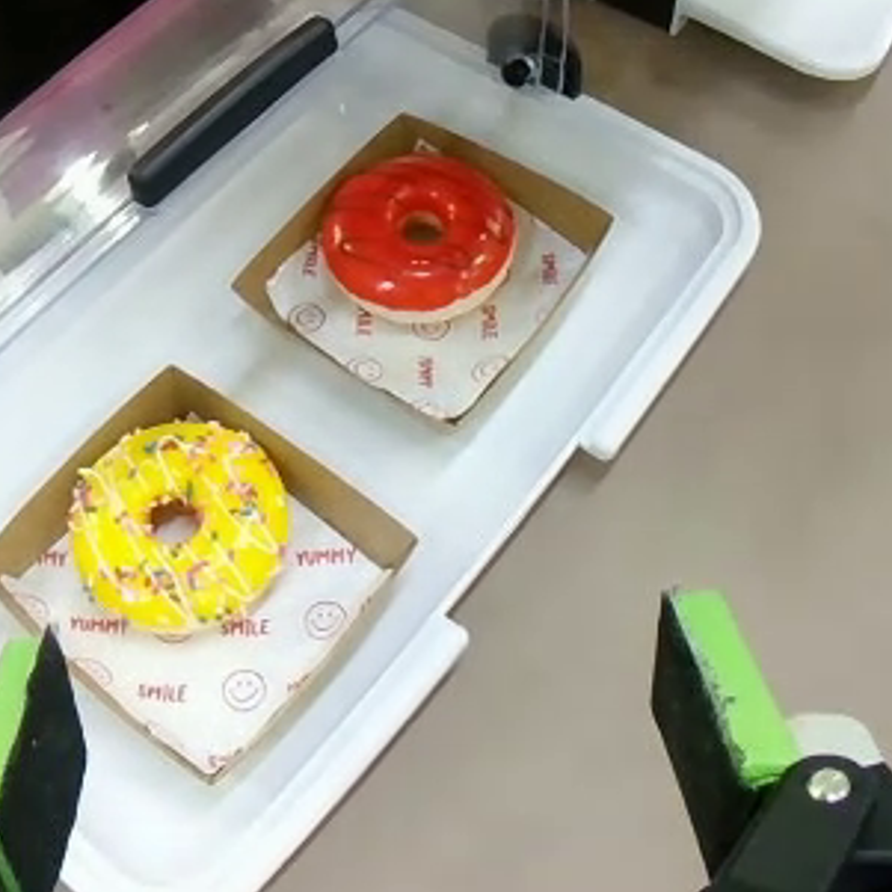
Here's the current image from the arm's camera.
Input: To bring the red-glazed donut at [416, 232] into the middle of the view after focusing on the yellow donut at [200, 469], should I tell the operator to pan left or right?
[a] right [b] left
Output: [a]
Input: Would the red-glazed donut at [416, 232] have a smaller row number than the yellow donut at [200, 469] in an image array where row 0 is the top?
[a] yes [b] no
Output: [a]
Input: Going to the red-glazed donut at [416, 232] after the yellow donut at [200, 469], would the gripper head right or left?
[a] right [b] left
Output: [a]
